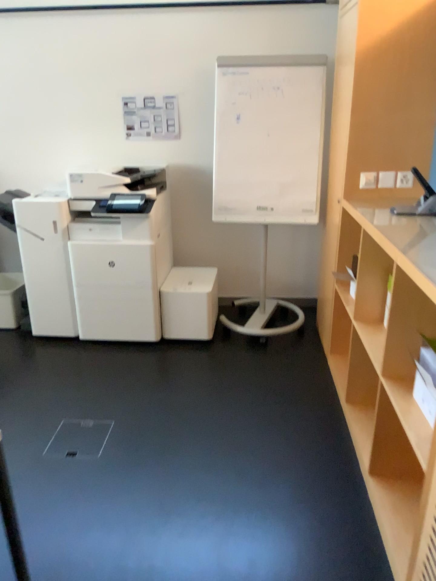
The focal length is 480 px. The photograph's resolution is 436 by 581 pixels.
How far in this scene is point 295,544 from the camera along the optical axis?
184cm

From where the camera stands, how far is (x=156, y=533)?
74.4 inches

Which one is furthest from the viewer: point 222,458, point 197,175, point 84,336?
point 197,175

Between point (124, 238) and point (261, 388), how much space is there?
1265mm

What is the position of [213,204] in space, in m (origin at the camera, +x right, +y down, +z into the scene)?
(-0.02, -0.54, 3.27)

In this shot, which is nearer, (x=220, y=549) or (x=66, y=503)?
(x=220, y=549)

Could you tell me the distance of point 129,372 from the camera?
10.1 feet

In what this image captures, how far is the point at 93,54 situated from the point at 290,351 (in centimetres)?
253

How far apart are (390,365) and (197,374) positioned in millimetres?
1465

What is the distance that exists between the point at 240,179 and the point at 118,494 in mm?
2070

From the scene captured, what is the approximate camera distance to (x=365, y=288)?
2252 millimetres

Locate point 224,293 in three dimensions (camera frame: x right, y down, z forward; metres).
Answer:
(0.06, 0.07, 4.00)

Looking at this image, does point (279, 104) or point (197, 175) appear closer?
point (279, 104)

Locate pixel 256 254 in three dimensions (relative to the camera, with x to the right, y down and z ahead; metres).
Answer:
(0.32, -0.24, 3.85)

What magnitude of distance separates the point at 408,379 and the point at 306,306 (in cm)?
216

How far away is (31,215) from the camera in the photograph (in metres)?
3.15

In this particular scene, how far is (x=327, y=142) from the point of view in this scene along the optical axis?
3.11 meters

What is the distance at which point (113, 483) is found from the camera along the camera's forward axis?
2.14 meters

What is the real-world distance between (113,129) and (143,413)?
213cm

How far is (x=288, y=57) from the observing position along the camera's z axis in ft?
10.8

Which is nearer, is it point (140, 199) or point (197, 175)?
point (140, 199)

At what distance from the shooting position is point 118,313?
3268mm

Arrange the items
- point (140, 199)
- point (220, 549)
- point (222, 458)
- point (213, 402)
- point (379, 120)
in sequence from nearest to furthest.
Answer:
point (220, 549)
point (222, 458)
point (379, 120)
point (213, 402)
point (140, 199)
